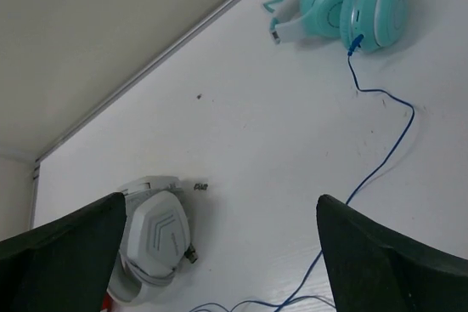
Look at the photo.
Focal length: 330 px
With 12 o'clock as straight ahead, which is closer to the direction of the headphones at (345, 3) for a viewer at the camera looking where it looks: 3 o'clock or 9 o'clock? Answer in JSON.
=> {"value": "3 o'clock"}
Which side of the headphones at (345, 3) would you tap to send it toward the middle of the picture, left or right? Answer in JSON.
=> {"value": "right"}
